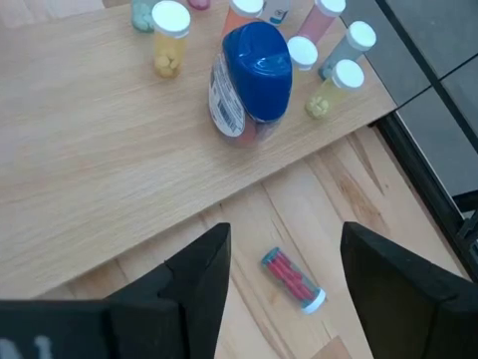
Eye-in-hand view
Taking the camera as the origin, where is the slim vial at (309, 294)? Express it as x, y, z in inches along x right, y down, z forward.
(1.8, 4.0, 11.4)
